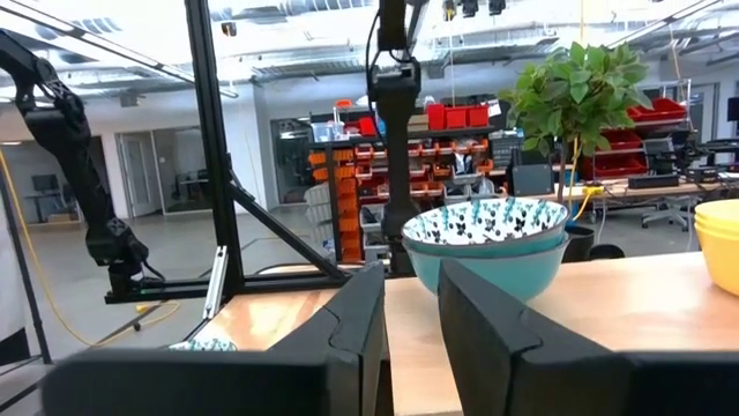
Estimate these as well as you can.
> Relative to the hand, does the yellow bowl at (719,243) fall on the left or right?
right
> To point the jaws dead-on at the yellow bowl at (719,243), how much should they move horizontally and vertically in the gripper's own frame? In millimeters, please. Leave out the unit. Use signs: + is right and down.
(243, 60)
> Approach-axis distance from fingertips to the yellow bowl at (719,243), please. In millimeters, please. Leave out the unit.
148
